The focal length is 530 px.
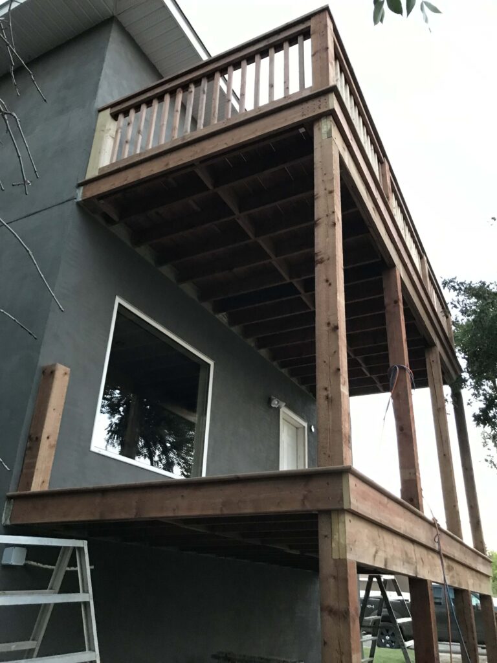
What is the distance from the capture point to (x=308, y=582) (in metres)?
7.46

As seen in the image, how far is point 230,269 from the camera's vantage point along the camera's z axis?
575 centimetres

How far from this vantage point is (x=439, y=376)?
247 inches

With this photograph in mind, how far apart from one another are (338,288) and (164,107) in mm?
2741

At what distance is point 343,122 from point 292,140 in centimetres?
46

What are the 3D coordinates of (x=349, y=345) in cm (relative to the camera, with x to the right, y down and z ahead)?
(136, 19, 716)

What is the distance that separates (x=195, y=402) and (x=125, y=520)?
2772mm

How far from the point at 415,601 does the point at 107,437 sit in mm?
2823

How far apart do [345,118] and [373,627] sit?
5.70 metres

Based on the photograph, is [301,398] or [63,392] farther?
[301,398]

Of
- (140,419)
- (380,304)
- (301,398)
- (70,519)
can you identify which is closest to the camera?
(70,519)

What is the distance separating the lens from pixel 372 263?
576 centimetres

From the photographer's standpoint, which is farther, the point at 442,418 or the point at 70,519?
the point at 442,418

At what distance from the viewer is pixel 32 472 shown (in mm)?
3887

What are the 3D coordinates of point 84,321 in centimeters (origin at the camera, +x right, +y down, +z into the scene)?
(-145, -9, 470)

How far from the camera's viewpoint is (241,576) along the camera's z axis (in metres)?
6.04

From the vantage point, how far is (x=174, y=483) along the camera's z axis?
317cm

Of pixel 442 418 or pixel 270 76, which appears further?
pixel 442 418

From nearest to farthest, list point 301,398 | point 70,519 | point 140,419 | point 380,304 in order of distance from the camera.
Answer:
point 70,519, point 140,419, point 380,304, point 301,398

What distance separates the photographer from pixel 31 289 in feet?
15.1

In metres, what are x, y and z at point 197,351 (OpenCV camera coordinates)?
(-0.59, 0.23, 6.10)

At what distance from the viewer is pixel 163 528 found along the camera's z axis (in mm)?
3822

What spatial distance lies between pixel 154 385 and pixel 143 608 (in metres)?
2.08
